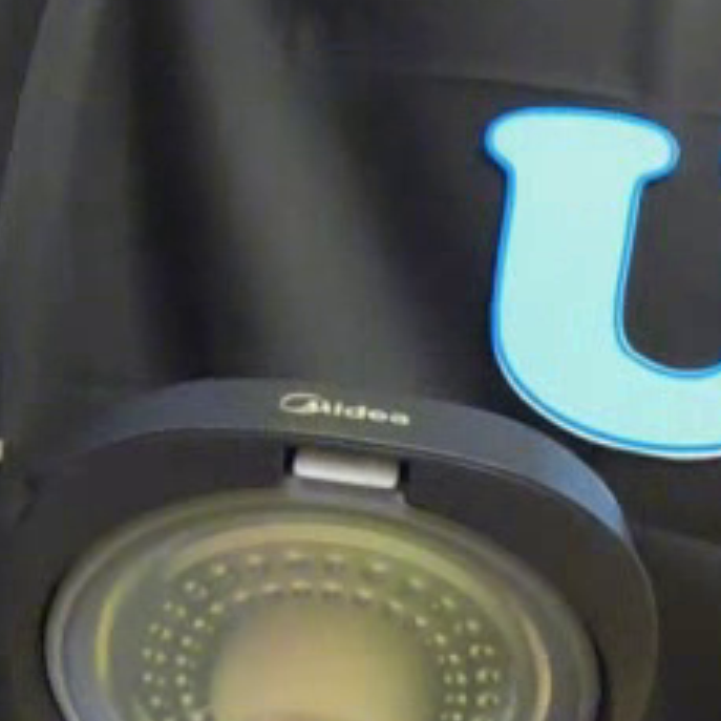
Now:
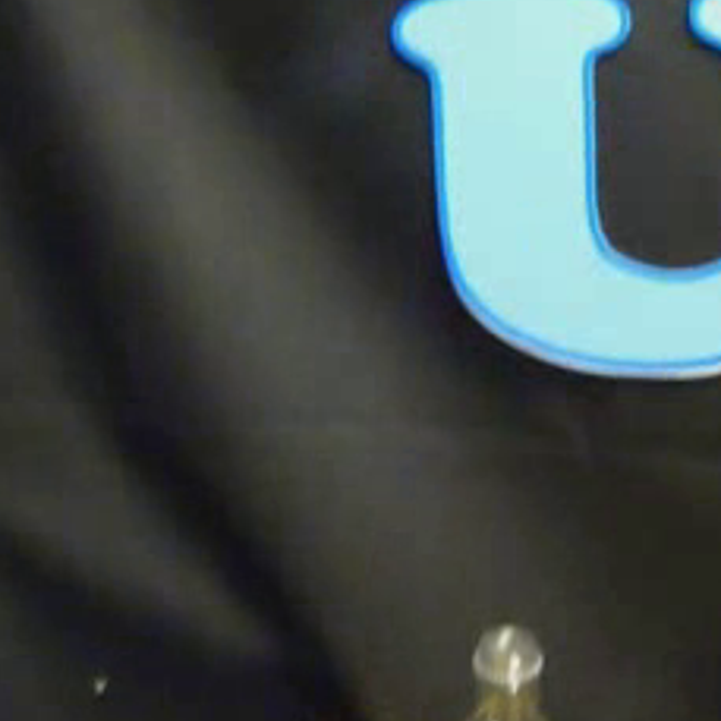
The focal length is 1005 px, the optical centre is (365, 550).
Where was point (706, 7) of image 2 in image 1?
out of view
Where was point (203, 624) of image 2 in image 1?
hidden
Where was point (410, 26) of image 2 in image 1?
[501, 134]
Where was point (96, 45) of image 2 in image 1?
[246, 102]
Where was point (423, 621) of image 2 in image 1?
hidden
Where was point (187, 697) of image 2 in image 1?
hidden
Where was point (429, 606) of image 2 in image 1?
hidden
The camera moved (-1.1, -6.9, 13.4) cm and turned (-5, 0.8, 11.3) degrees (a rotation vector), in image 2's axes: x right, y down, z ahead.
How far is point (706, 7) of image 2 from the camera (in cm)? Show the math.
Match in image 1: out of view, so can't triangulate
Depth ≈ 54.2 cm
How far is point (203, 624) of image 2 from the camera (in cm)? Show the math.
Match in image 1: hidden, so can't triangulate
Depth ≈ 85.2 cm
